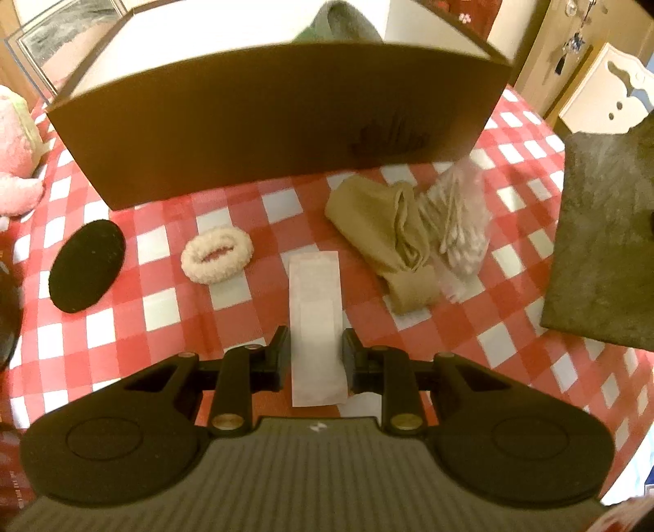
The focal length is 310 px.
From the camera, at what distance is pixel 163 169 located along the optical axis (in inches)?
7.85

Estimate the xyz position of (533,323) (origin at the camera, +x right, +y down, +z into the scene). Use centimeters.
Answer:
(17.1, 5.0, 19.5)

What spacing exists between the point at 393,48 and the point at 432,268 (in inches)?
5.73

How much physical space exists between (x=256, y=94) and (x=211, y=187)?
3.70 inches

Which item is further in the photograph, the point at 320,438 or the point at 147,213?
the point at 147,213

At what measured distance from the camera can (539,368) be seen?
17.9cm

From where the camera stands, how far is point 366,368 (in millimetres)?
99

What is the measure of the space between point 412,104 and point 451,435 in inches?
8.31

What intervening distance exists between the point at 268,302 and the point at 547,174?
0.34 m

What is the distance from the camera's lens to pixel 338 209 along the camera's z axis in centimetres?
21.6

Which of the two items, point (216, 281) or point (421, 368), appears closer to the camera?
point (421, 368)

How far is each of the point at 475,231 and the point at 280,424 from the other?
0.20 meters

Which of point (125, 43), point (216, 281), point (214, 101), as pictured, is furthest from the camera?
point (125, 43)

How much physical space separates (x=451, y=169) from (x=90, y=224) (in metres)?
0.31

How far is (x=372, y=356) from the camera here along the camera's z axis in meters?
0.10

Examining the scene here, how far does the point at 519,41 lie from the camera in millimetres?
598

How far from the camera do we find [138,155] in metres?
0.18

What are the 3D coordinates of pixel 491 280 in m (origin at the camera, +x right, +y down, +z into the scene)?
(0.136, 0.016, 0.211)

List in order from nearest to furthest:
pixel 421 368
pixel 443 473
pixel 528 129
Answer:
pixel 443 473 → pixel 421 368 → pixel 528 129

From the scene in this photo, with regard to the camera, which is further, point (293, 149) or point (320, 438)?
point (293, 149)

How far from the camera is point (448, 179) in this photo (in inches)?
8.91

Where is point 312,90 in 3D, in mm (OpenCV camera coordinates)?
(-3, -107, 171)

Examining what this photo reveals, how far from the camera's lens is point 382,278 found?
209 millimetres
